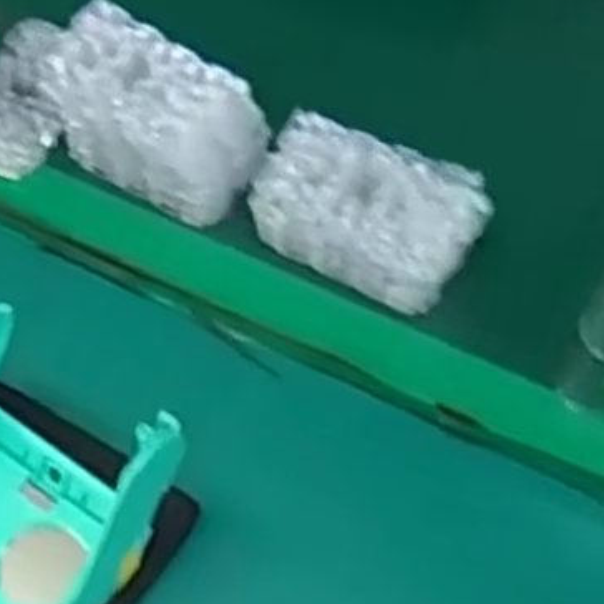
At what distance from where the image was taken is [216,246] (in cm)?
44.7

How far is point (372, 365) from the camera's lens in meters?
0.42

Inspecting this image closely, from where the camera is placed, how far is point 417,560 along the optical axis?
516 millimetres

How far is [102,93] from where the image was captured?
417 mm

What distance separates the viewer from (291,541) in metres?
0.51

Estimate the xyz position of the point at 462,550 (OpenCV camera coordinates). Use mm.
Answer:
(62, 97, 509)

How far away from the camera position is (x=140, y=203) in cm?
45.3

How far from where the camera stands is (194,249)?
1.460ft

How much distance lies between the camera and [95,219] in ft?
1.47

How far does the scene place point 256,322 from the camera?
43.6cm
